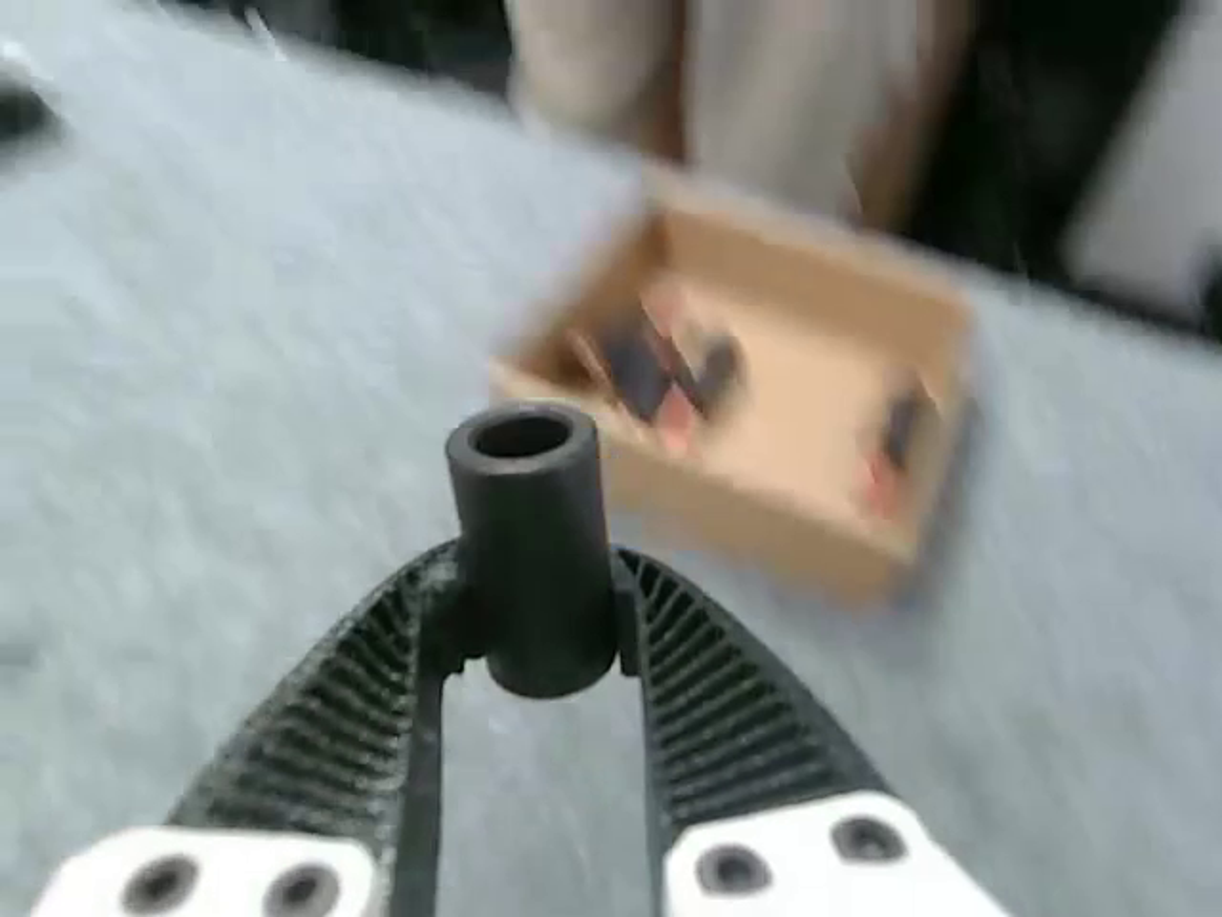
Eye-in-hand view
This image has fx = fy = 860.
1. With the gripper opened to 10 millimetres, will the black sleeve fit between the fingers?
no
